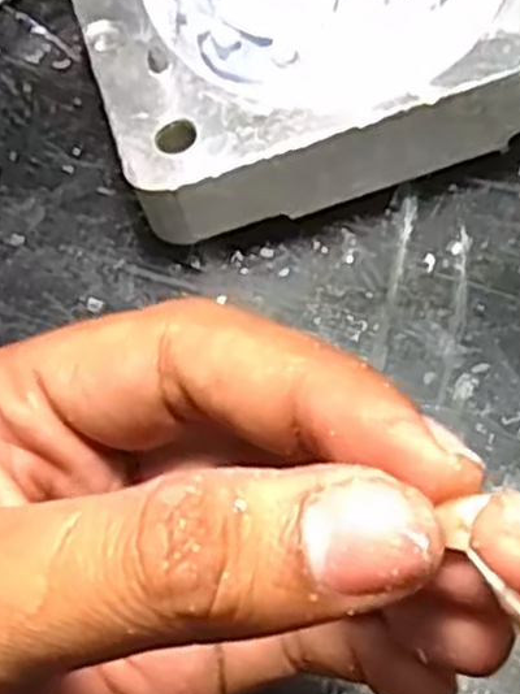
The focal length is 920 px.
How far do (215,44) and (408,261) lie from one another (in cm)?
7.7

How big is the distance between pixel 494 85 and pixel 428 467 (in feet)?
0.531

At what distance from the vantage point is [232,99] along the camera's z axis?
25.0 centimetres

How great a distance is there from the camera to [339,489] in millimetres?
109

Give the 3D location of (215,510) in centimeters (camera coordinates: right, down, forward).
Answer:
(-0.5, 1.9, 10.7)

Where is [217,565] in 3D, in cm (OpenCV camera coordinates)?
(-0.5, 2.5, 10.4)

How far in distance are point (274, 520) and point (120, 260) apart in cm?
18.0

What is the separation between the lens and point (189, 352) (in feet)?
0.432

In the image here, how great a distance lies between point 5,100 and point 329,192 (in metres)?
0.113

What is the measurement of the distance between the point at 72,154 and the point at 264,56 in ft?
0.239

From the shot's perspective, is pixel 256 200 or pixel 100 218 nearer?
pixel 256 200

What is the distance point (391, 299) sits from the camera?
0.262 meters

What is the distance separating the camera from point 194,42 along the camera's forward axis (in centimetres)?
25.5

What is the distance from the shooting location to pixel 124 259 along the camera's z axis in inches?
10.91

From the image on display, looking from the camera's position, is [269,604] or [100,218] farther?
[100,218]

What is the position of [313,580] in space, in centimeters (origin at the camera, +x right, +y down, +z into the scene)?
(0.6, 2.7, 10.5)

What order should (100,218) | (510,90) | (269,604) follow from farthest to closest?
(100,218), (510,90), (269,604)

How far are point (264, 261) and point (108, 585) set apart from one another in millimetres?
175

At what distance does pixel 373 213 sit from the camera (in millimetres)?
275

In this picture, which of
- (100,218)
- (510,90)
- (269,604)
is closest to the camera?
(269,604)

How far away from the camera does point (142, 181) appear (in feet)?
0.793

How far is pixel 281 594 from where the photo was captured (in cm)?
10.6
